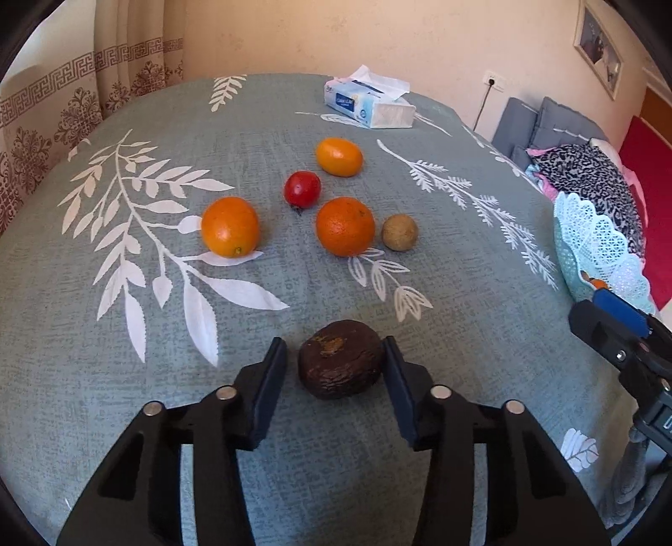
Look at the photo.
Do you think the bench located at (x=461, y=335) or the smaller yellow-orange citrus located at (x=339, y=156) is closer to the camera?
The bench is the nearer one.

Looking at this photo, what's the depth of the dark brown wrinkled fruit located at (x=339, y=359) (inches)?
It's about 4.1 in away.

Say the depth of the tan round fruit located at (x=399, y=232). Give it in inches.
I'd say 6.6 in.

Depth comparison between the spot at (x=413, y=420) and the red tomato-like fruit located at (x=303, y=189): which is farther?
That would be the red tomato-like fruit located at (x=303, y=189).

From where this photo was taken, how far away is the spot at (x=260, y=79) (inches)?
About 14.7 in from the camera.

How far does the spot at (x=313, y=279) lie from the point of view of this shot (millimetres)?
Its depth is about 157 mm.

